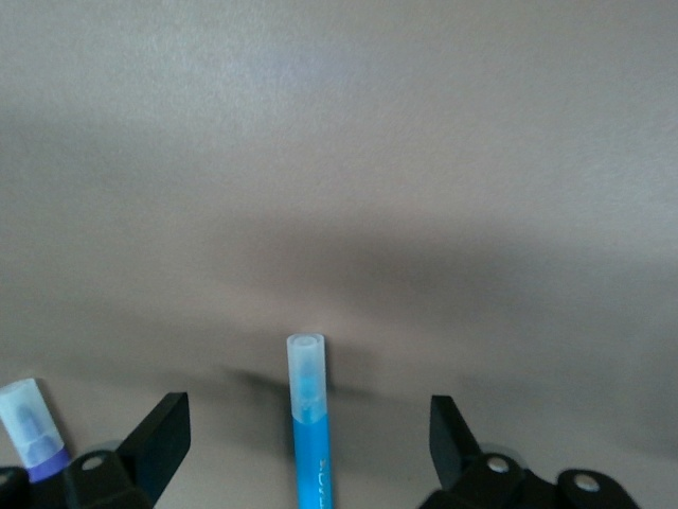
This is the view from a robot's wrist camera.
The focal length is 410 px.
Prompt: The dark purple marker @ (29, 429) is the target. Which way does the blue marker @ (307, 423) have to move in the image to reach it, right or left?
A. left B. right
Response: A

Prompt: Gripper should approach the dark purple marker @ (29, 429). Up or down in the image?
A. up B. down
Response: B

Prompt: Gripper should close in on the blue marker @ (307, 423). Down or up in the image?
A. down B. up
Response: A

